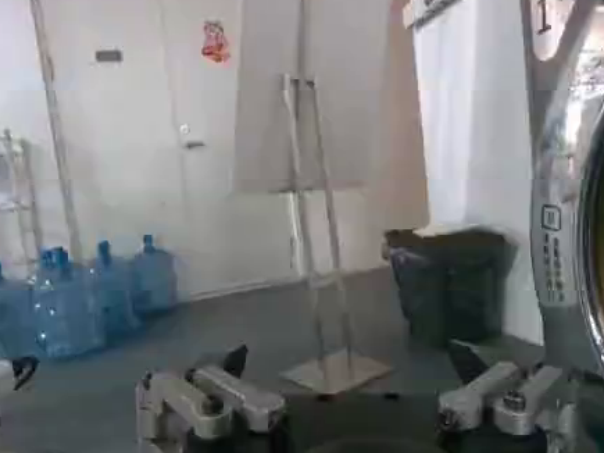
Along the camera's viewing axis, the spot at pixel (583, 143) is 35 centimeters out.
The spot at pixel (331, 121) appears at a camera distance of 157 centimeters.
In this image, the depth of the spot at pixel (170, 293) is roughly 291 centimeters.
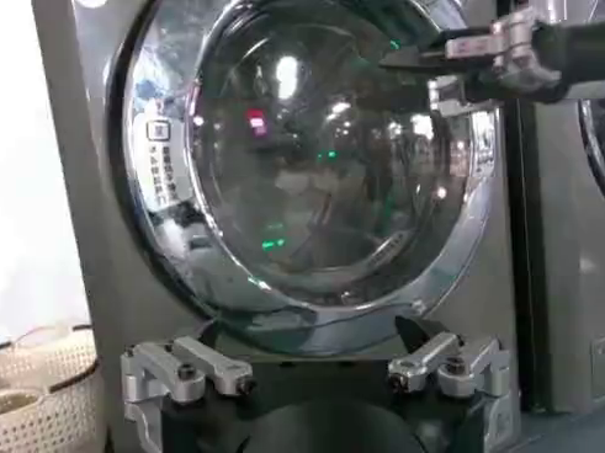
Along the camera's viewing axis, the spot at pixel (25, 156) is 103 centimeters out.
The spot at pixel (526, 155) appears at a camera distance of 74 centimeters.
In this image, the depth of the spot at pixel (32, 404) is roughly 70 centimeters.
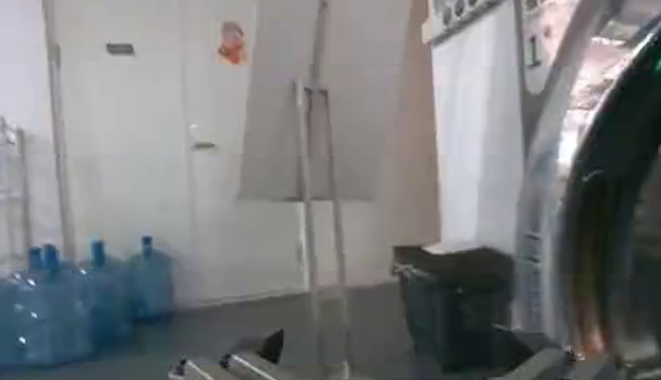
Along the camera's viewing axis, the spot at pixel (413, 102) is 317 centimeters out.
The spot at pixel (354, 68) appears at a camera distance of 158 centimeters.
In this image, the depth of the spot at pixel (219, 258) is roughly 302 centimeters.
